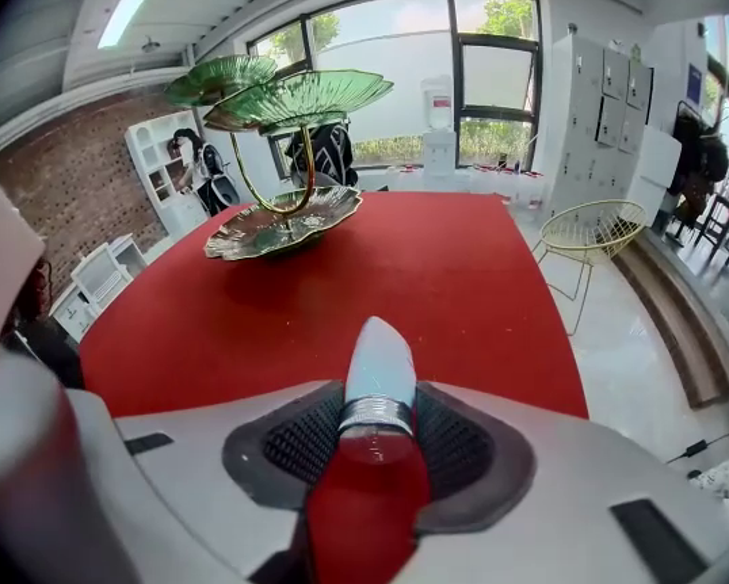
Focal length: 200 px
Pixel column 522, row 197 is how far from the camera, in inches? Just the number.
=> 65.0
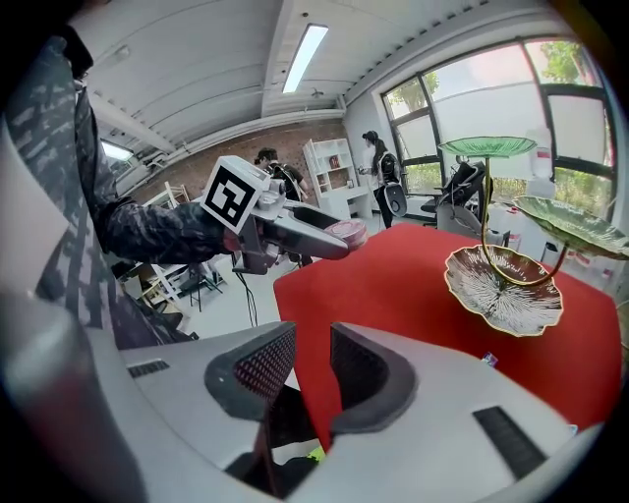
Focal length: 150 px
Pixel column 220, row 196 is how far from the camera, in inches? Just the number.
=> 5.8
